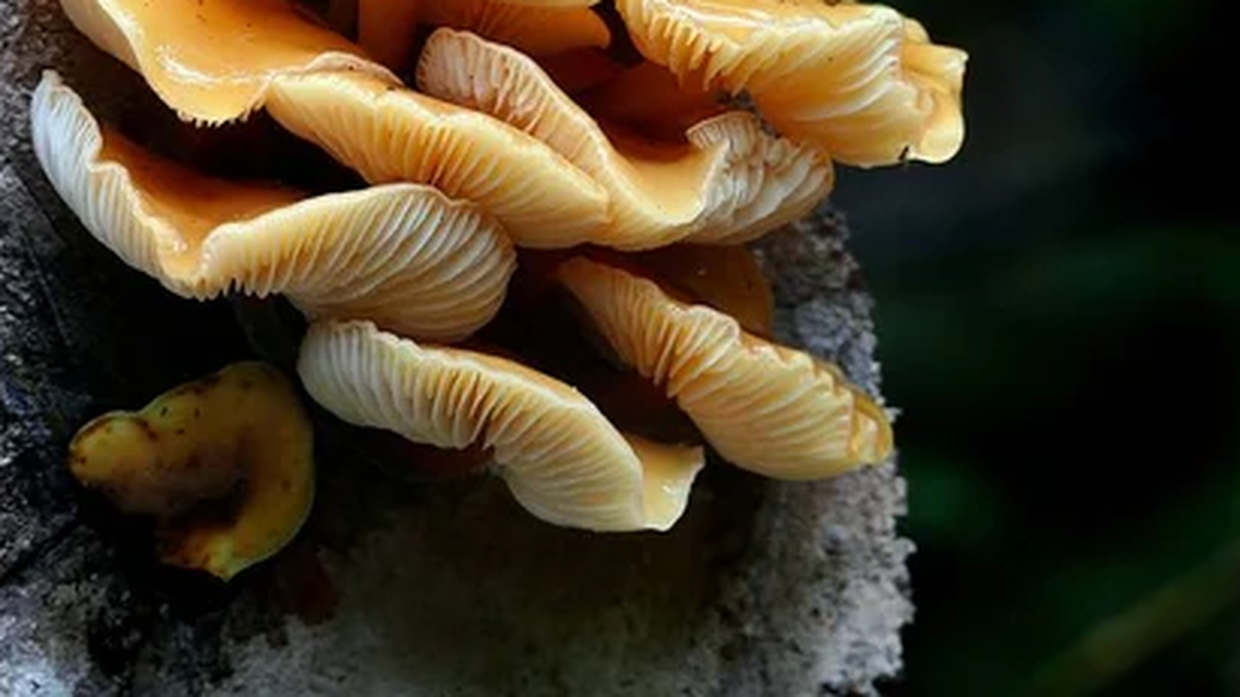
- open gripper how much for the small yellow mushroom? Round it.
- 2 cm.
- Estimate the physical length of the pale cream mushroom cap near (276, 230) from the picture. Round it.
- 4 cm.
